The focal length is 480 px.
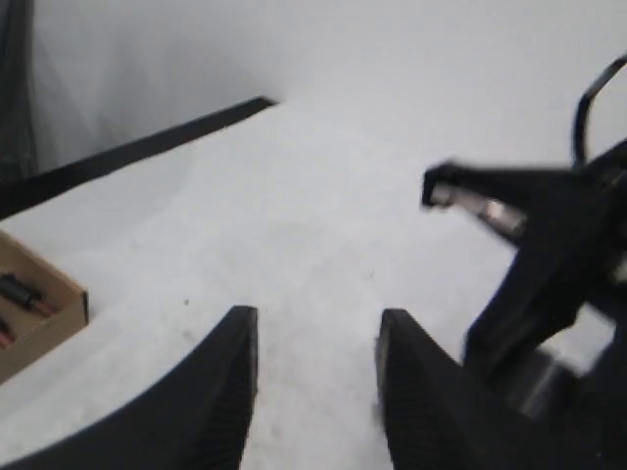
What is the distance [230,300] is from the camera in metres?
0.48

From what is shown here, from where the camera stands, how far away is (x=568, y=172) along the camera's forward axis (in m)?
0.17

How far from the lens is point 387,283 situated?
543 millimetres

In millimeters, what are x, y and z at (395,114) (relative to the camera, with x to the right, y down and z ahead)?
(130, -161, 779)

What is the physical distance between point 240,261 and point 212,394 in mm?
456

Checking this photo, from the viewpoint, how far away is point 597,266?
169 millimetres

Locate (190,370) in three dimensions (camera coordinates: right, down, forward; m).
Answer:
(-0.022, 0.027, 0.085)

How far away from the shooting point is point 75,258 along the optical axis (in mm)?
488

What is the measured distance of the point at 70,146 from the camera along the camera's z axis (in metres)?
1.34

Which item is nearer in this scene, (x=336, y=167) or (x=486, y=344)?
(x=486, y=344)

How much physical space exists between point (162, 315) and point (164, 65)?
0.70 metres

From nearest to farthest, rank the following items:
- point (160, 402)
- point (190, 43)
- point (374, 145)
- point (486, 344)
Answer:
1. point (160, 402)
2. point (486, 344)
3. point (374, 145)
4. point (190, 43)

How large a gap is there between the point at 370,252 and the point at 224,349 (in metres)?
0.50

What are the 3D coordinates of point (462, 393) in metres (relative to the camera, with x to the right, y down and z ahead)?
(0.024, 0.029, 0.080)

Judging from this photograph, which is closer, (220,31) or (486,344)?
(486,344)

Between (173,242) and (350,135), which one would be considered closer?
(173,242)

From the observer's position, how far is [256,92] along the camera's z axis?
91.3cm

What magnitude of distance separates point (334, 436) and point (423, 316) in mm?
174

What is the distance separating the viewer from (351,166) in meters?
0.75

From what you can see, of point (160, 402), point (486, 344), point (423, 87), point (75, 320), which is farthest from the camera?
point (423, 87)

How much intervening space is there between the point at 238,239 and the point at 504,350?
0.46 m

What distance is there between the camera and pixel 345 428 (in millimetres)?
391

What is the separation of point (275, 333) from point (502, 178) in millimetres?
312
